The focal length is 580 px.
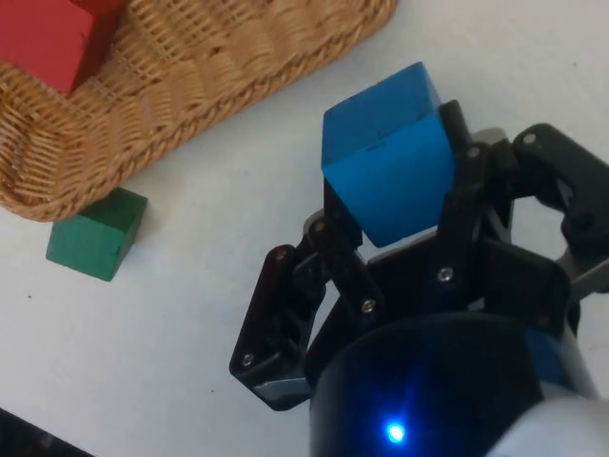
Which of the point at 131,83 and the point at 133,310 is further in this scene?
the point at 133,310

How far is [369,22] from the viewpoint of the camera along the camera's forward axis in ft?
0.97

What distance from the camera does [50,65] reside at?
316mm

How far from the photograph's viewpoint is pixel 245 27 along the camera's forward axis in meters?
0.35

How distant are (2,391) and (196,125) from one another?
405mm

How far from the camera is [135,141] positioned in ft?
1.17

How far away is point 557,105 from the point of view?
0.38 m

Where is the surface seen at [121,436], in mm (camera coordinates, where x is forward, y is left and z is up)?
(607, 193, -206)

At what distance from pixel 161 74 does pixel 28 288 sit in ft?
0.80

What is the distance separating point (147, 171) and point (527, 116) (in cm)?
26.8

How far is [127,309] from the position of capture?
0.51 metres

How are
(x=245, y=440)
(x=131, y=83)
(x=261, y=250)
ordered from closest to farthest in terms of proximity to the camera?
1. (x=131, y=83)
2. (x=261, y=250)
3. (x=245, y=440)

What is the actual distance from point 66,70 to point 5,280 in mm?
254

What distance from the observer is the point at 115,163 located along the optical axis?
1.174ft

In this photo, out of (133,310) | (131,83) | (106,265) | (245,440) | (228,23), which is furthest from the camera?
(245,440)

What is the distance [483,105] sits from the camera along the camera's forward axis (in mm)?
380

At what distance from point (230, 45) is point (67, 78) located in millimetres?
96

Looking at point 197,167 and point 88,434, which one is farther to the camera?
point 88,434

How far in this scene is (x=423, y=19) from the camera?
0.35m

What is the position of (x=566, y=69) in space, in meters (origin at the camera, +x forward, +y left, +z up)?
(0.363, -0.162, 0.106)

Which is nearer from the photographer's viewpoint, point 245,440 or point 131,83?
point 131,83

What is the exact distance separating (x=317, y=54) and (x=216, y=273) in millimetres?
224

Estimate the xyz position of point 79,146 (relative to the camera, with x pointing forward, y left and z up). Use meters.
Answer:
(0.402, 0.157, 0.064)
